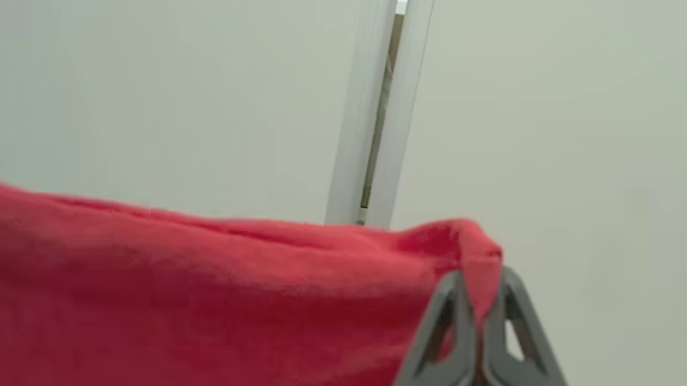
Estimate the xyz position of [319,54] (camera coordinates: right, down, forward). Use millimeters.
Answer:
(-26, -168, 763)

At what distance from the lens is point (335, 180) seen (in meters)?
0.751

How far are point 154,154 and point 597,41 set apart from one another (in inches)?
22.19

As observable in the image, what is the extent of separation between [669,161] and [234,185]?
52.3 cm

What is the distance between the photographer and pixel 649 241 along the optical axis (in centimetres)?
61.8

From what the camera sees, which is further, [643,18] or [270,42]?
[270,42]

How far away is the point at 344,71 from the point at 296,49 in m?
0.068

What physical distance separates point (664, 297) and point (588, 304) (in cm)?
8.4

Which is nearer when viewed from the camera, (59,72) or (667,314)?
(667,314)

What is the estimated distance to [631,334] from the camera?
0.614 meters

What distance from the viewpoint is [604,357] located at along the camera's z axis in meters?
0.620

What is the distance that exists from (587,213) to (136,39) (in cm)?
60.9

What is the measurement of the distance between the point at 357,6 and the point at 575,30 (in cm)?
26.3

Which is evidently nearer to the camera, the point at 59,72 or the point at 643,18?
the point at 643,18

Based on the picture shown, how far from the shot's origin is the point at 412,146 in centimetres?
71.5

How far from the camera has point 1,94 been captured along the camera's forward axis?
0.895 m

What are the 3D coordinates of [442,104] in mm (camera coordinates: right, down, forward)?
(117, -105, 707)

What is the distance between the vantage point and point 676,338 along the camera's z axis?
597 mm

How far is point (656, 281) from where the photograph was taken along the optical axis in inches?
24.06

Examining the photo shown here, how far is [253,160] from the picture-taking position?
2.563ft

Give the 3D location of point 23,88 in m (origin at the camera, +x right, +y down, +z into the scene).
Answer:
(-0.416, -0.136, 0.885)
